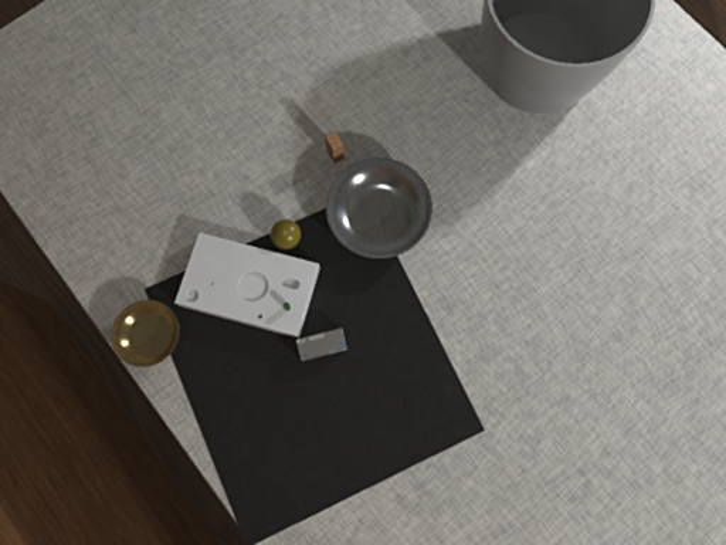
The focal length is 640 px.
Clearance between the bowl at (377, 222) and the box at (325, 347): 103mm
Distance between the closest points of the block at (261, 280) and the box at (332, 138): 159mm
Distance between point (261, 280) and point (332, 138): 225mm
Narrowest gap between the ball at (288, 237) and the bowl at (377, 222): 43mm
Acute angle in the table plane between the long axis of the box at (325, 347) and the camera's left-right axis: 14°
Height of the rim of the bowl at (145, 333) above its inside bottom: 21mm
